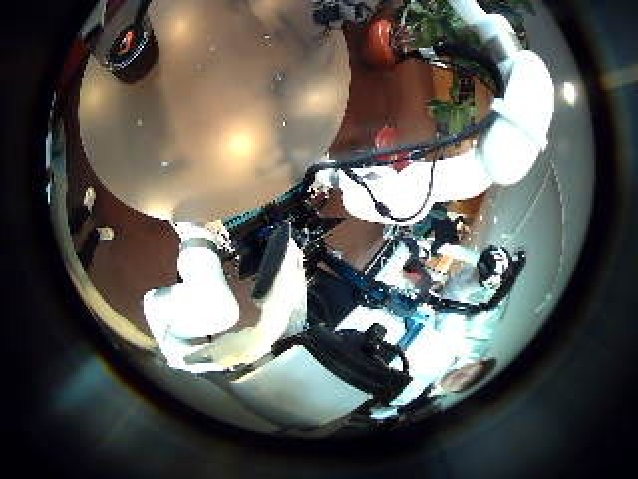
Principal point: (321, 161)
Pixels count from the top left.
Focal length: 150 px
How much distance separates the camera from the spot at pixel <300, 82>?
around 0.42 m
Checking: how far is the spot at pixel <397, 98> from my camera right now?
around 2.44 m
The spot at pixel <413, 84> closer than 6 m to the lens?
yes
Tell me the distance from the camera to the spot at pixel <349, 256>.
around 2.17 m
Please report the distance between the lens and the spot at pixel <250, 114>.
around 0.34 m
